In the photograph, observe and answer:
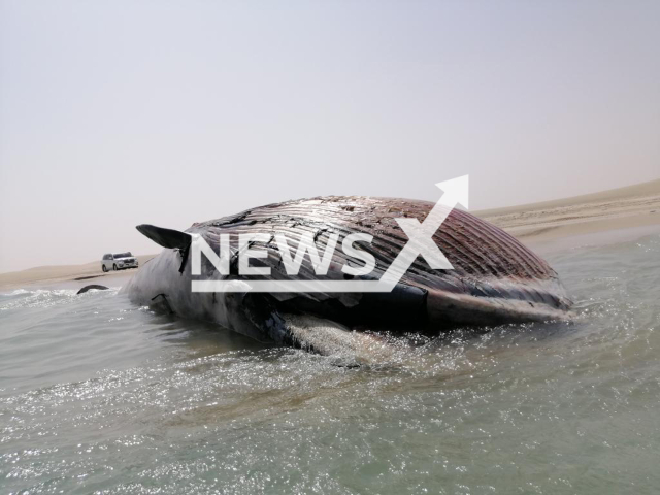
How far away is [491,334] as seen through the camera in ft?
12.3

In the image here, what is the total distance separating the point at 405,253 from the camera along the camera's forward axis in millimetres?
4074

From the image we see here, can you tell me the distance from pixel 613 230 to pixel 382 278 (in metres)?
12.1

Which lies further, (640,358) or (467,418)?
(640,358)

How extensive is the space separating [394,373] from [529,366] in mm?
761

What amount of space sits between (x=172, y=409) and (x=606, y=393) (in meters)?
2.23

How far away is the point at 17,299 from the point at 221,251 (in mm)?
9400

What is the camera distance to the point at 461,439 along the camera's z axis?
7.17 ft

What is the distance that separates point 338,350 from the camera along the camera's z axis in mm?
3604

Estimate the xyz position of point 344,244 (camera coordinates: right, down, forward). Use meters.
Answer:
(0.12, -0.02, 4.23)

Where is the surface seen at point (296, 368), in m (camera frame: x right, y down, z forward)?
(-0.22, 0.79, 3.50)

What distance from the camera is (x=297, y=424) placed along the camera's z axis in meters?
2.56

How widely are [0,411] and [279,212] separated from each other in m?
2.68

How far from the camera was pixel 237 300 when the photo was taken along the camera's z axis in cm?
450

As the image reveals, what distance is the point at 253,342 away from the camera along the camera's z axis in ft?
14.6

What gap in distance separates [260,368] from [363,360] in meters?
0.74

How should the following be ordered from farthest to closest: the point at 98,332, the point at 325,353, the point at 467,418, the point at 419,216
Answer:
1. the point at 98,332
2. the point at 419,216
3. the point at 325,353
4. the point at 467,418

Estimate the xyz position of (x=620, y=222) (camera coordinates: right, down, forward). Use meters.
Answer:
(8.50, -0.74, 15.73)

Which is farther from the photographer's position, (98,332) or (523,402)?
(98,332)

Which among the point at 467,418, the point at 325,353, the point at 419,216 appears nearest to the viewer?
the point at 467,418

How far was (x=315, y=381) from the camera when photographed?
320 centimetres

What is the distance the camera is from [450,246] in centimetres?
420

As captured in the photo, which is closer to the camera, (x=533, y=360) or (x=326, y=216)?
(x=533, y=360)
